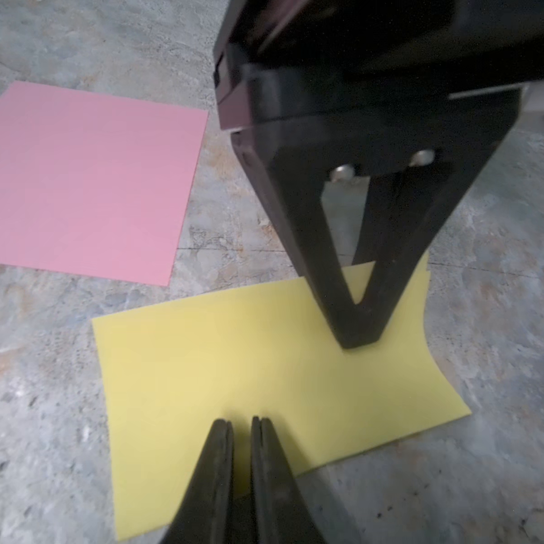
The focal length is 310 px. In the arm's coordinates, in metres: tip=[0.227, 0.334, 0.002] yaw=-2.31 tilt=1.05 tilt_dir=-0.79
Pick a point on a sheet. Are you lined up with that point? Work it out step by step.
Sheet: pixel (216, 368)
Where the gripper would land if lowered vertically: (237, 443)
Offset right in the image: about -0.007 m
Offset up in the image: about 0.022 m
Image right, in the arm's axes = (cos(yaw), sin(yaw)) = (cos(-2.31), sin(-2.31)) = (-0.674, -0.739)
Image up, in the arm's axes = (-sin(yaw), cos(yaw)) = (0.739, -0.674)
Move = offset right * image right + offset up * image up = -0.007 * (-0.674, -0.739) + 0.022 * (0.739, -0.674) = (0.021, -0.010) m
New position = tip + move = (0.227, 0.334) + (0.021, -0.010) = (0.248, 0.324) m
Length of the move = sqrt(0.021^2 + (-0.010)^2) = 0.023 m
Lined up (within 0.02 m)? 0.023 >= 0.02, so no
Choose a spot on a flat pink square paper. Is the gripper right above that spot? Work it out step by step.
Flat pink square paper: pixel (57, 179)
Where the gripper would land if lowered vertically: (237, 443)
Offset right in the image: about -0.091 m
Offset up in the image: about 0.107 m
Image right, in the arm's axes = (cos(yaw), sin(yaw)) = (cos(-2.31), sin(-2.31)) = (-0.674, -0.739)
Image up, in the arm's axes = (-sin(yaw), cos(yaw)) = (0.739, -0.674)
Move = offset right * image right + offset up * image up = -0.091 * (-0.674, -0.739) + 0.107 * (0.739, -0.674) = (0.140, -0.005) m
New position = tip + move = (0.227, 0.334) + (0.140, -0.005) = (0.367, 0.329) m
Length of the move = sqrt(0.140^2 + (-0.005)^2) = 0.140 m
Lined up (within 0.02 m)? 0.140 >= 0.02, so no
